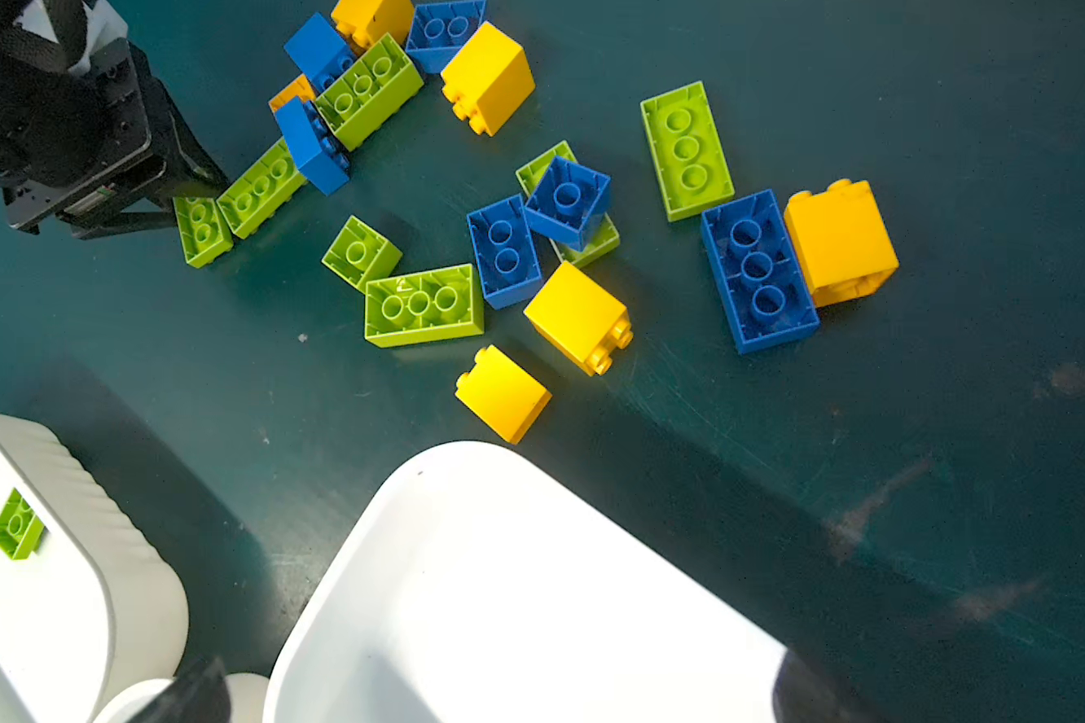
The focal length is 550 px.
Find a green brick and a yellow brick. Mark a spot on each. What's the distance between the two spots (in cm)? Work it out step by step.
Green brick: pixel (678, 118), depth ≈ 28.7 cm
Yellow brick: pixel (504, 396), depth ≈ 27.8 cm
Difference in the image plane ≈ 16.3 cm
Depth difference = 28.7 - 27.8 = 0.9 cm
Distance = sqrt(difference in the image plane^2 + depth difference^2) = sqrt(16.3^2 + 0.9^2) = 16.3 cm
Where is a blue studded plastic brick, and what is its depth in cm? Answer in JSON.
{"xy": [770, 312], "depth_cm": 25.3}
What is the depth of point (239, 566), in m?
0.322
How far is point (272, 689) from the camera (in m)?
0.223
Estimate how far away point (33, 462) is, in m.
0.331
